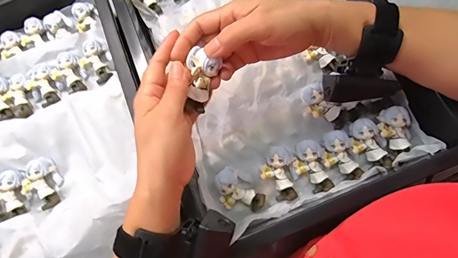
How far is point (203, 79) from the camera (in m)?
0.29
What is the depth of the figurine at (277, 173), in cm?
38.1
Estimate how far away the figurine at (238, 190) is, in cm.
38.0
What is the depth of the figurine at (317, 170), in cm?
38.9
